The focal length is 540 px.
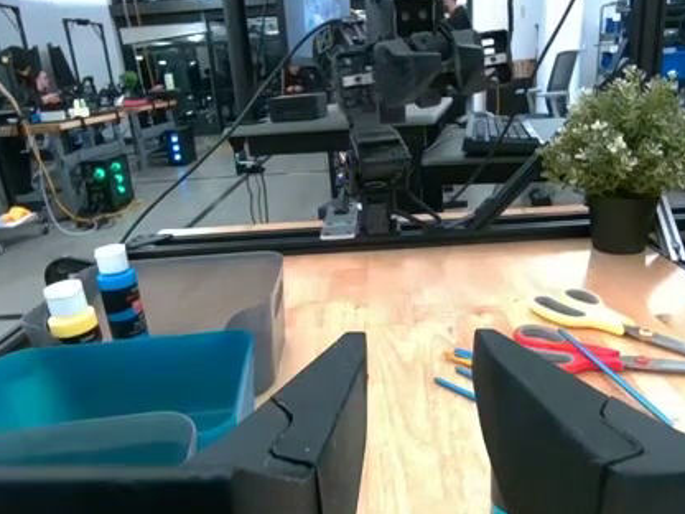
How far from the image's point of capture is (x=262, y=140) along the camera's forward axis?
1164 millimetres

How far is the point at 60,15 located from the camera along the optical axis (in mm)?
4779

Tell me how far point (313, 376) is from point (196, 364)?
344 millimetres

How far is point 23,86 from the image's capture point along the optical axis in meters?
4.15

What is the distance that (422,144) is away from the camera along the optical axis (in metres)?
1.06

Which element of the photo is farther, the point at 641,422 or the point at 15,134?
the point at 15,134

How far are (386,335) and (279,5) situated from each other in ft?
2.58

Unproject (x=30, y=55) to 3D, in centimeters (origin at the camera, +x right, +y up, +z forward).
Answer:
(-241.2, 156.5, 420.9)

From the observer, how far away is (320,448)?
2.45 inches

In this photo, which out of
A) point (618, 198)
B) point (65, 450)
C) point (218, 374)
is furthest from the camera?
point (618, 198)

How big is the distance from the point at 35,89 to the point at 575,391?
4.94 meters

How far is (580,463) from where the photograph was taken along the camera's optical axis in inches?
2.42

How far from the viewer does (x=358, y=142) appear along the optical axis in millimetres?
725

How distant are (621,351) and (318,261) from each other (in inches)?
15.87

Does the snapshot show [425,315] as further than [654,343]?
Yes

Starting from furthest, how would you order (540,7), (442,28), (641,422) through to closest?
(540,7) → (442,28) → (641,422)

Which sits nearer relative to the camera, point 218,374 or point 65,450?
point 65,450

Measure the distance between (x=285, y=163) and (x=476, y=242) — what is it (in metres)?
0.73

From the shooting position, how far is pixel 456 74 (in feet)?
1.63

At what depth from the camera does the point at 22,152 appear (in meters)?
4.40

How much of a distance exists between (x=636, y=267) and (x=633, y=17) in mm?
318

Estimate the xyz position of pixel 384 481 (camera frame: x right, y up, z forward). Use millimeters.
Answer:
(27, -141, 334)

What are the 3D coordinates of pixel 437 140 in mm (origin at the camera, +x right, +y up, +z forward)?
(219, 268, 1220)
